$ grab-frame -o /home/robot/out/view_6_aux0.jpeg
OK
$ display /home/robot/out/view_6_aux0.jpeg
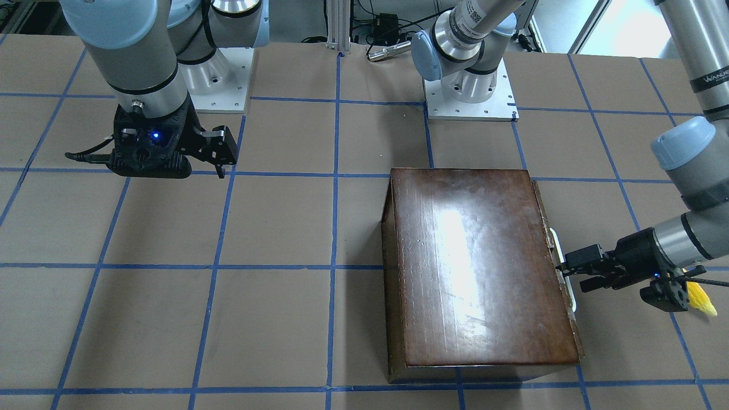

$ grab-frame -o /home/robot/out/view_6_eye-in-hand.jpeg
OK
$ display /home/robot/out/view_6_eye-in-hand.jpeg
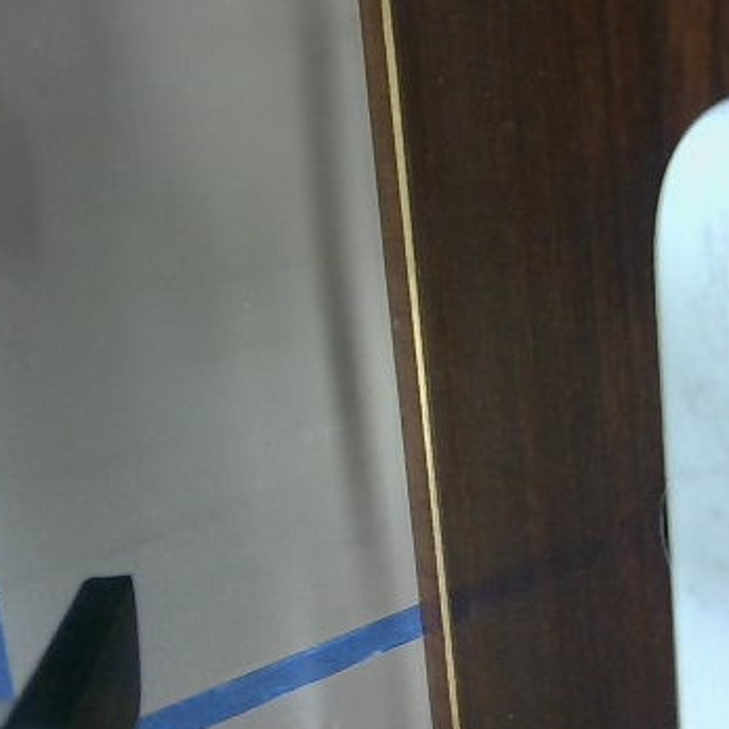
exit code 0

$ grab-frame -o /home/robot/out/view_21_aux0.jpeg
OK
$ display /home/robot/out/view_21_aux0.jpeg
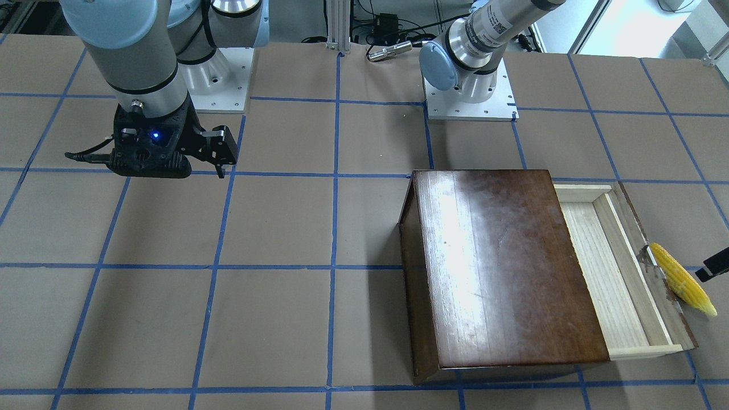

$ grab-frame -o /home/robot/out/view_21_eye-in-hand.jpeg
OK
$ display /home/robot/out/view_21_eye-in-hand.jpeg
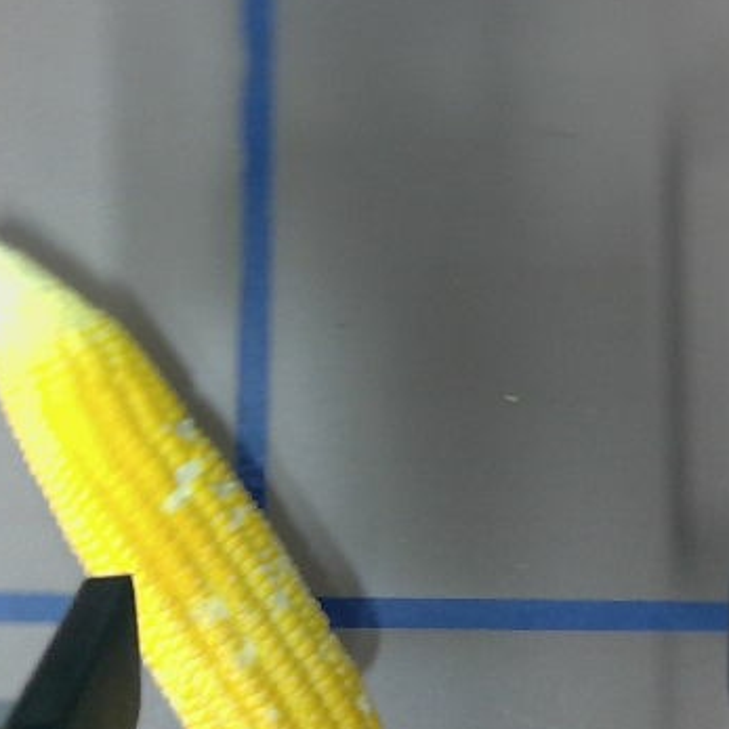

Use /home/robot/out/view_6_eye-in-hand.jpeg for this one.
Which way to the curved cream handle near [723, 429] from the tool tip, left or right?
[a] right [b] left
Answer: [a]
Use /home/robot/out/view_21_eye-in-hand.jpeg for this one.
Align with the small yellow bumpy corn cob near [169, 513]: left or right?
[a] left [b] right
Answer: [a]
